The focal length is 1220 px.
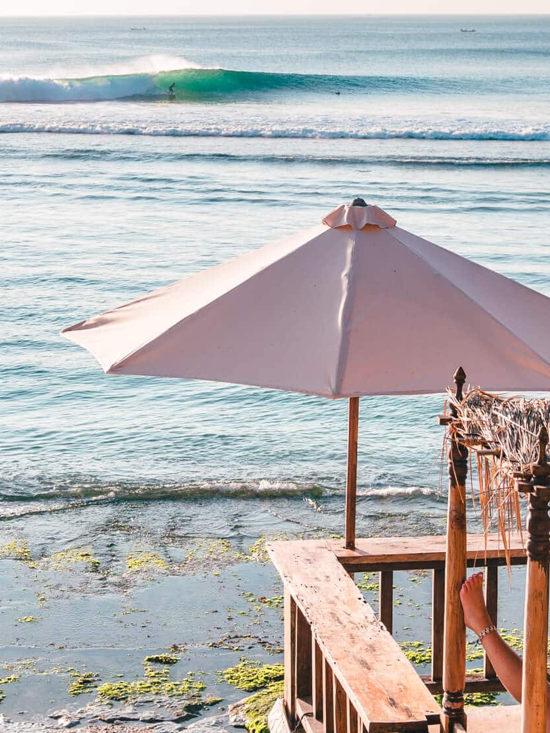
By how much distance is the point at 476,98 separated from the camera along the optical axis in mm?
58616

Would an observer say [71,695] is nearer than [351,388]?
No

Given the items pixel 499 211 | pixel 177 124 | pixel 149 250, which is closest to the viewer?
pixel 149 250

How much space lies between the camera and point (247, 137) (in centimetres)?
4063

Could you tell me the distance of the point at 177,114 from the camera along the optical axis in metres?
48.8

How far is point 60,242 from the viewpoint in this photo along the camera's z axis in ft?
74.5

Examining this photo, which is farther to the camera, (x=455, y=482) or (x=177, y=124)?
(x=177, y=124)

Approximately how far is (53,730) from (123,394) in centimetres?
710

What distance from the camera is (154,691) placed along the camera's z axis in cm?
711

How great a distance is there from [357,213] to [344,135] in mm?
36781

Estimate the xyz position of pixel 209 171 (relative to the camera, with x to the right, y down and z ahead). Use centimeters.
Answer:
(-175, -523, 3253)

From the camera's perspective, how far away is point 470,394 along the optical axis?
3.62 m

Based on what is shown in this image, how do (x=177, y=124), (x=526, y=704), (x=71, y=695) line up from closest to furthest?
1. (x=526, y=704)
2. (x=71, y=695)
3. (x=177, y=124)

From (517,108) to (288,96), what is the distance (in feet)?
36.0

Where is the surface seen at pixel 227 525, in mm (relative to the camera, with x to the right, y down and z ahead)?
(-388, 1278, 9808)

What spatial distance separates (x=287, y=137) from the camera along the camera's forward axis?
40.9 m

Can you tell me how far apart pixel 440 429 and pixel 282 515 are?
2716mm

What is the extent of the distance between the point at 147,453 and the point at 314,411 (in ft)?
7.50

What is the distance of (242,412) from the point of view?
507 inches

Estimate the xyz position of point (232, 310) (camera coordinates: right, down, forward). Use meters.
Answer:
(-0.18, -0.23, 5.07)

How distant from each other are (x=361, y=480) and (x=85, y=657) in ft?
13.1

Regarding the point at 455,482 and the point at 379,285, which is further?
the point at 379,285

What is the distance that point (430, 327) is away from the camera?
4902 millimetres
